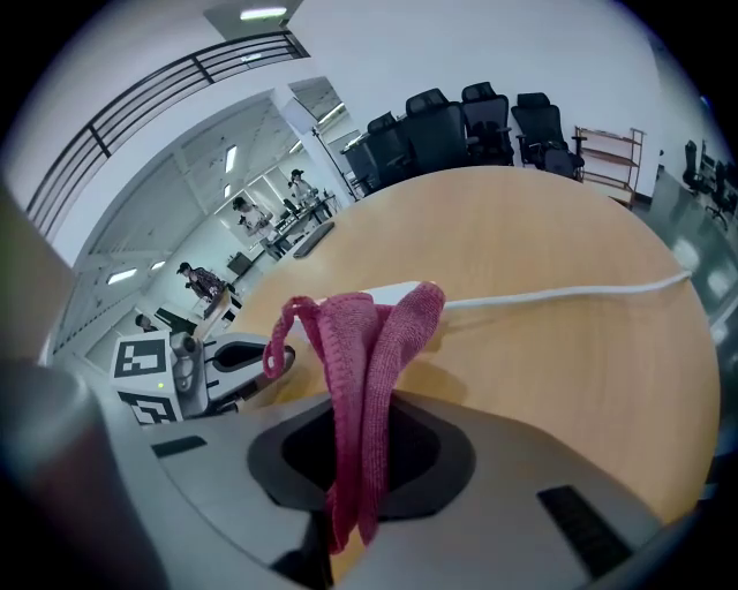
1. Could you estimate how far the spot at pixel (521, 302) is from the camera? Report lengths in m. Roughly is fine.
About 0.15 m from the camera.
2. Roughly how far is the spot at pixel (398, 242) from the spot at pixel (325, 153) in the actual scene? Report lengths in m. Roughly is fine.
2.57 m
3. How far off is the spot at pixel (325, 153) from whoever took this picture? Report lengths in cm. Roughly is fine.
Roughly 193 cm from the viewpoint.
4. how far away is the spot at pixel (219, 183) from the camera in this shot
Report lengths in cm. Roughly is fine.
The spot at pixel (219, 183) sits about 325 cm away.
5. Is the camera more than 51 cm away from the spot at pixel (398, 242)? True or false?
false
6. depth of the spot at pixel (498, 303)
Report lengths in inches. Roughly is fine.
6 in.
